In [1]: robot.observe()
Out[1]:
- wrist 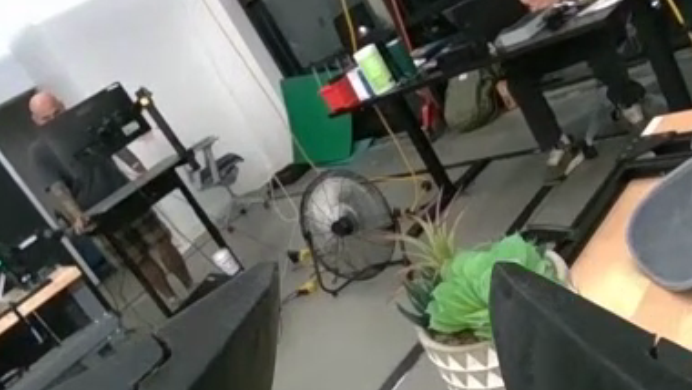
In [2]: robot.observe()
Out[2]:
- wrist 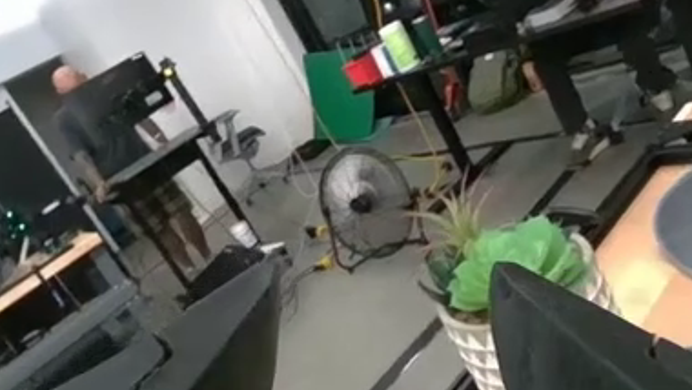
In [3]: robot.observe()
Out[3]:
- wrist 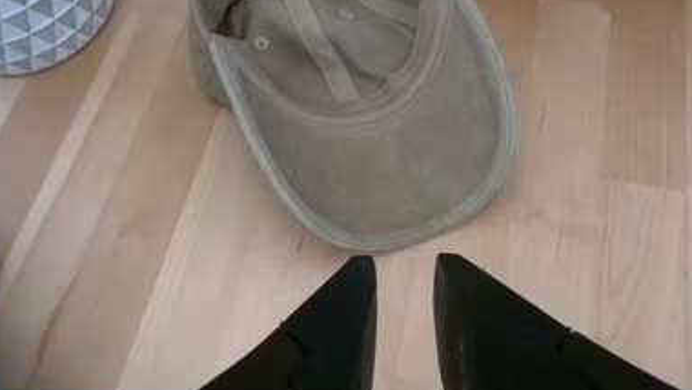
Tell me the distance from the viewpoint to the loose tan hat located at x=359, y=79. 0.38 metres
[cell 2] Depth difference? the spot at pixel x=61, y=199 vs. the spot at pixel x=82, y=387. 3.25 metres
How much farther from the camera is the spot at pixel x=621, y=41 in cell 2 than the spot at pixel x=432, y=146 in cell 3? 1.90 metres
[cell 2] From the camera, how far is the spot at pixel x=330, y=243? 3.57 metres
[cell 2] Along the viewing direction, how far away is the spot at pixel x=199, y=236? 3.80 metres
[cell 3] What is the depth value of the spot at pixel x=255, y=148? 0.30 metres
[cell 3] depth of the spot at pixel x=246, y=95 0.32 metres
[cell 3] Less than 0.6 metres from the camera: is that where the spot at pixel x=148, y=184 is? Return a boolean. true
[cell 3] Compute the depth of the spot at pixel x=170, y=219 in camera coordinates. 0.35 metres
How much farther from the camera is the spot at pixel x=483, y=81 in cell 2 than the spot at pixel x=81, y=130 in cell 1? 0.98 metres
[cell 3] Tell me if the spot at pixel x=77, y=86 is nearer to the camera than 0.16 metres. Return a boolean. false
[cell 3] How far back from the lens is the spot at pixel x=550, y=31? 0.39 metres
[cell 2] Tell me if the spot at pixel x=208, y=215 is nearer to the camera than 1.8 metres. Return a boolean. false
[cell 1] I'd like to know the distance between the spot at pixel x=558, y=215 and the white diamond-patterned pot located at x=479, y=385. 2.40 metres
